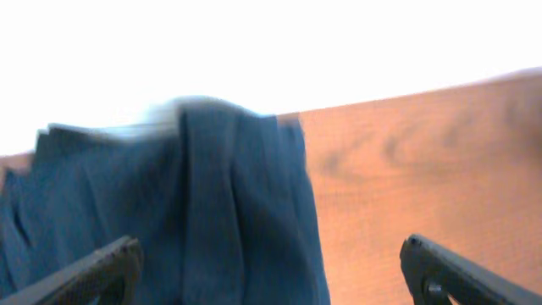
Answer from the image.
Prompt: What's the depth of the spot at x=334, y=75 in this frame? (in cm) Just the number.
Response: 35.4

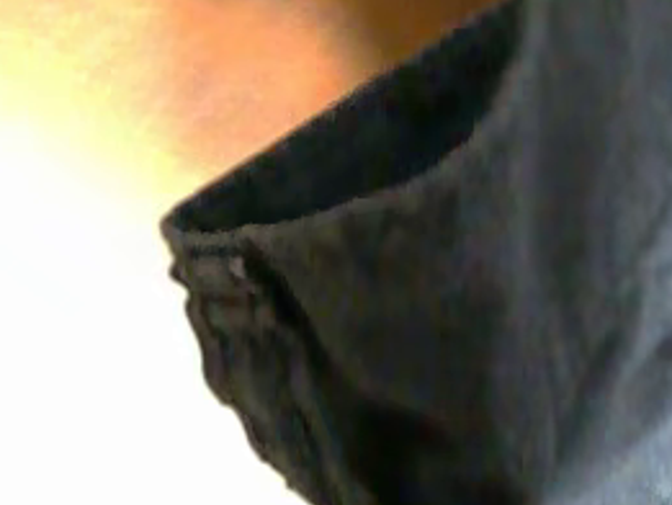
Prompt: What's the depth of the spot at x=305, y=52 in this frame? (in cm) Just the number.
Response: 15.0

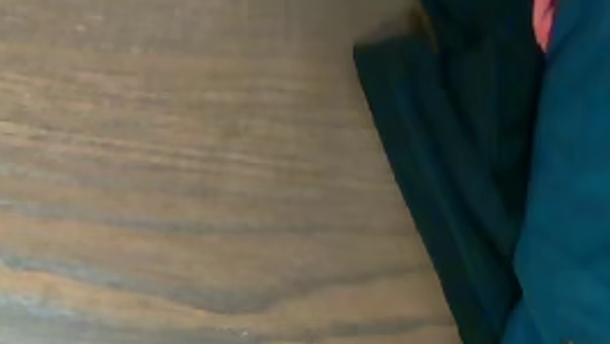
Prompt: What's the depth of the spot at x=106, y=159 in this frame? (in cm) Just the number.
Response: 35.2

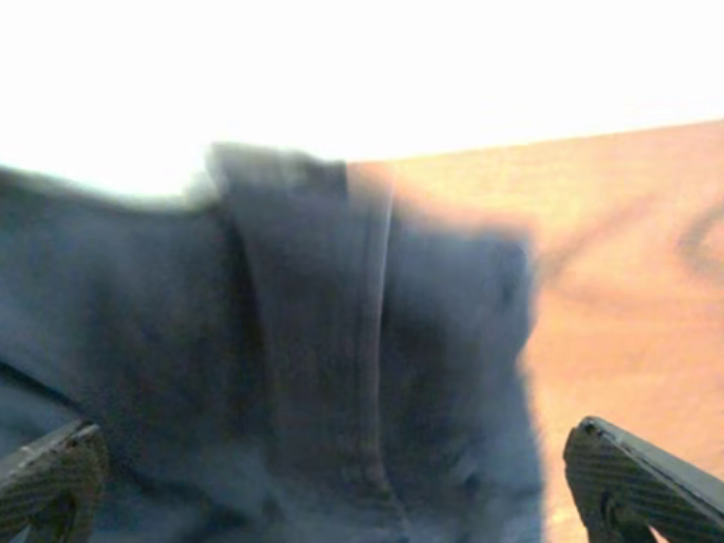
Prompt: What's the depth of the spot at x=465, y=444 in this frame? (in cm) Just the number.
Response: 14.6

